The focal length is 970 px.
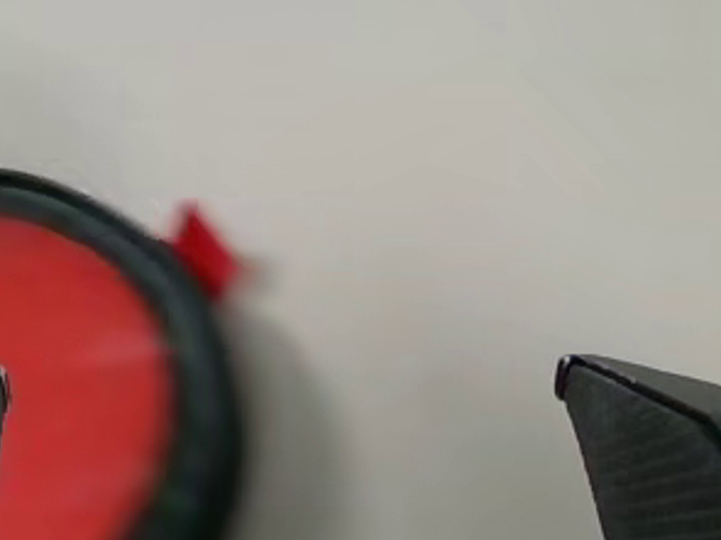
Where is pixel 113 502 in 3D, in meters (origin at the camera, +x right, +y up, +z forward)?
(-0.045, -0.043, 0.171)

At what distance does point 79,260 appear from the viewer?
0.723ft

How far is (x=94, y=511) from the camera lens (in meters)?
0.170

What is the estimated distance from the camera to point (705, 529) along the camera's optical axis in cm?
8.2

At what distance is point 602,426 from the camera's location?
0.338 ft

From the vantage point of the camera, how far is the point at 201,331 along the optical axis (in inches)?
7.98

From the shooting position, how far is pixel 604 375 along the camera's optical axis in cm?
10.4

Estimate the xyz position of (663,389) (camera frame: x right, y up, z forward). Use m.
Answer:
(0.027, -0.011, 0.092)

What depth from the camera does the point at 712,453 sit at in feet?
0.268

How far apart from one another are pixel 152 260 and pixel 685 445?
0.154 metres

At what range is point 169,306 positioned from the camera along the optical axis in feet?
0.676

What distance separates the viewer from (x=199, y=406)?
0.187 m

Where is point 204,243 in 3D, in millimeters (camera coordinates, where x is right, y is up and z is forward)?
(-38, 7, 233)
